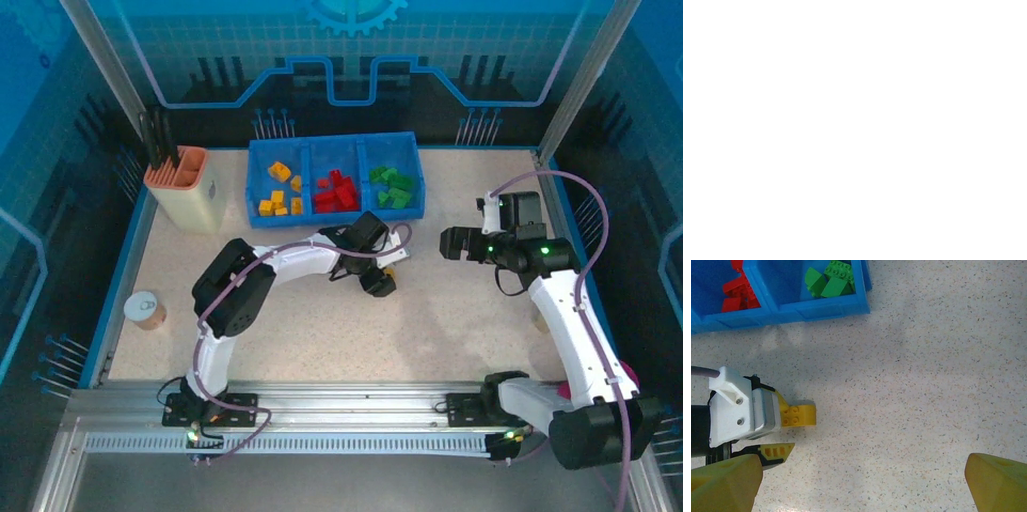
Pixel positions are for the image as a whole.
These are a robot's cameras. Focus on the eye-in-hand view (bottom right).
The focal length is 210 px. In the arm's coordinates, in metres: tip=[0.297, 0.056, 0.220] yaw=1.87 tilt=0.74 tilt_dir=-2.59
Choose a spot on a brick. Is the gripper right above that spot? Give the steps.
Brick: at (798, 415)
Where the gripper would land: (895, 448)
Error right in the image ≈ -0.143 m
Error up in the image ≈ 0.049 m
Image right, in the arm's axes = (cos(yaw), sin(yaw)) = (cos(1.87), sin(1.87)) = (-0.295, 0.956)
Image up, in the arm's axes = (-sin(yaw), cos(yaw)) = (-0.956, -0.295)
Move = error right × image right + error up × image up = -0.143 × (-0.295, 0.956) + 0.049 × (-0.956, -0.295) = (-0.005, -0.151) m
Goal = tip + move = (0.297, 0.056) + (-0.005, -0.151) = (0.292, -0.095) m
Distance to move = √((-0.005)² + (-0.151)²) = 0.151 m
Lined up (within 0.02 m)? 0.151 ≥ 0.02, so no
